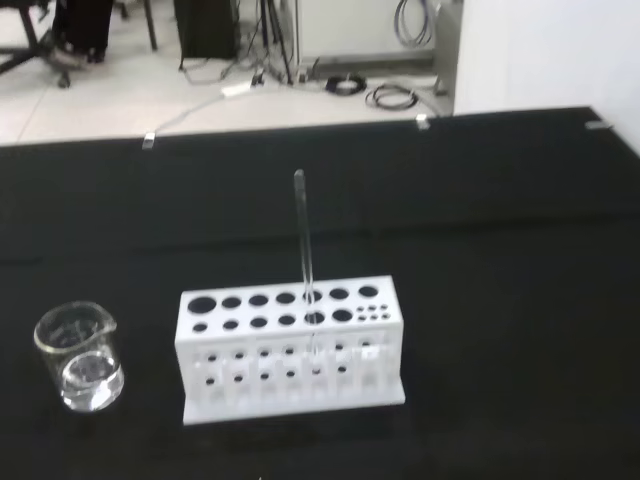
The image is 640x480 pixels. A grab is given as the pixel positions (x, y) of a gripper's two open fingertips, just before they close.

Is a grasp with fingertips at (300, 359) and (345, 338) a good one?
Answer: No

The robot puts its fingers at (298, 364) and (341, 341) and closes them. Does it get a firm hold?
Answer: No

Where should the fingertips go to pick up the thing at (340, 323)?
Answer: [[286, 212], [288, 191]]

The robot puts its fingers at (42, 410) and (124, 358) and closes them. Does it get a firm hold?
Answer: No

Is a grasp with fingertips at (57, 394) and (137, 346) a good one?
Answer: No

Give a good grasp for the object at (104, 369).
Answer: [[33, 361], [124, 325]]

